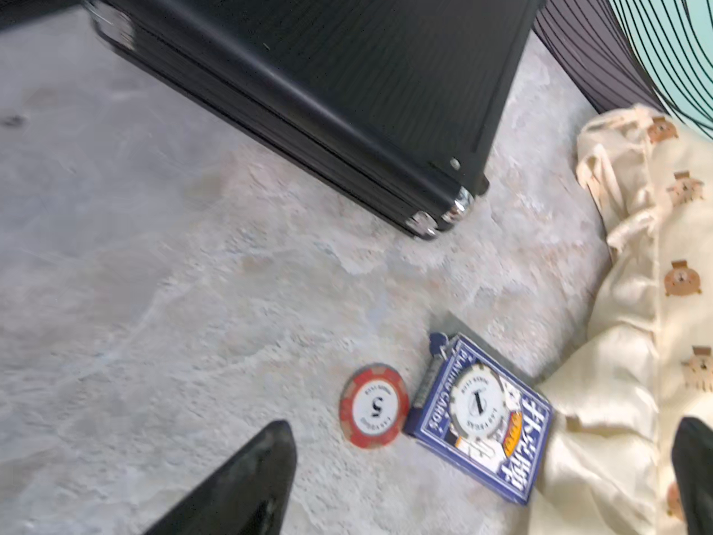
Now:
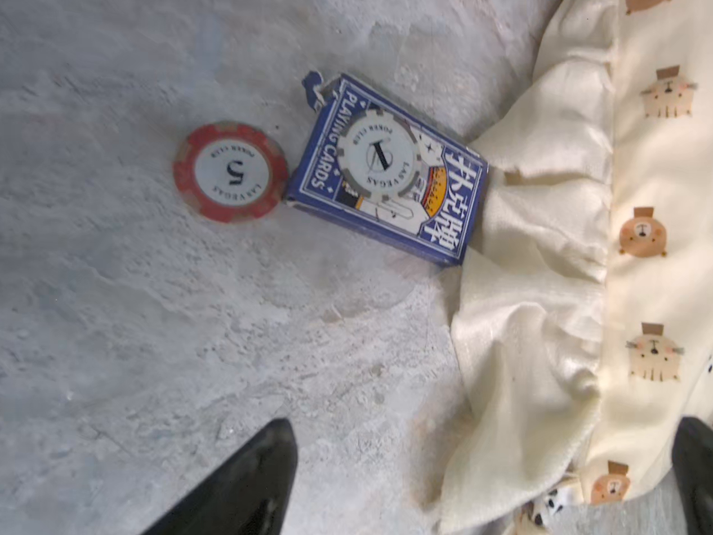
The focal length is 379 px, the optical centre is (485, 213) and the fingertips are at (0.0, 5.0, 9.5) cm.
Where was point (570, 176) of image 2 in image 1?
[622, 430]
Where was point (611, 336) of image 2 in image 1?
out of view
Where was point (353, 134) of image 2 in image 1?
[462, 385]
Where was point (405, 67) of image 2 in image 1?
[496, 320]
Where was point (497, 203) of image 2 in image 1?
[559, 446]
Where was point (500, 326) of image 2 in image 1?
out of view
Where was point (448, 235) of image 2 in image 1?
[518, 475]
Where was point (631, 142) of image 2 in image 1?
[674, 407]
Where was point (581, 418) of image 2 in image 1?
out of view
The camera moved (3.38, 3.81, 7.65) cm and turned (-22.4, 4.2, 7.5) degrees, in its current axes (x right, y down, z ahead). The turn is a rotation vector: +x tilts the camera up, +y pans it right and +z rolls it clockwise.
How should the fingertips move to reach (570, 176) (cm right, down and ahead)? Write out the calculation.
In image 1: (622, 430)
Lens distortion: small, but non-square pixels can throw off triangulation
Estimated depth ≈ 22.9 cm
Right of the camera ≈ 5.2 cm
Down from the camera ≈ -2.1 cm
From the fingertips = (right, down, depth) - fingertips = (5.2, -2.1, 22.9) - (0.0, 5.0, 9.5) = (5.2, -7.1, 13.4) cm
Between the fingers? no
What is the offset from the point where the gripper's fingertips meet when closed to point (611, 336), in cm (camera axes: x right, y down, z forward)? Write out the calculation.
In image 1: out of view, so can't triangulate
Estimated depth ≈ 22.6 cm
Right of the camera ≈ 7.6 cm
Down from the camera ≈ 6.9 cm
From the fingertips = (right, down, depth) - fingertips = (7.6, 6.9, 22.6) - (0.0, 5.0, 9.5) = (7.6, 1.9, 13.1) cm
Between the fingers? no
